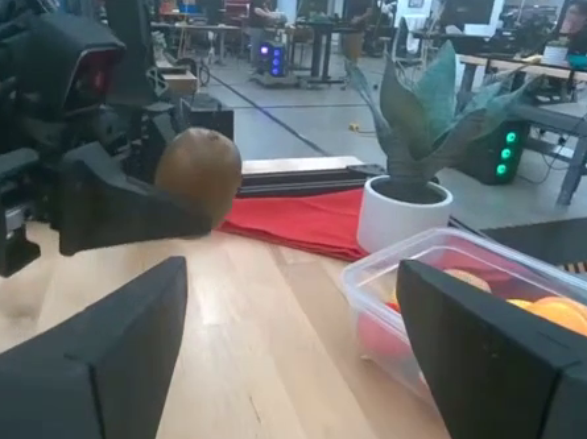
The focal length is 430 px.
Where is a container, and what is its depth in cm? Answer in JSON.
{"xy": [521, 278], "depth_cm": 37.6}
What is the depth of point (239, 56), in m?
5.494
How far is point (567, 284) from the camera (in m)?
0.349
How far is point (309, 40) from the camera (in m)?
5.397
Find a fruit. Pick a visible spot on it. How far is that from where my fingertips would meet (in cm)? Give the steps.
Where the fingertips would meet: at (293, 281), depth ≈ 10.9 cm
Fruit: at (198, 168), depth ≈ 23.4 cm
Forward = object depth - fingertip depth = 23.4 - 10.9 = 12.5 cm
Right of the fingertips ≈ -4.0 cm
Down from the fingertips ≈ -4.1 cm
Distance = √(forward² + right² + down²) = √(12.5² + (-4.0)² + (-4.1)²) = 13.7 cm
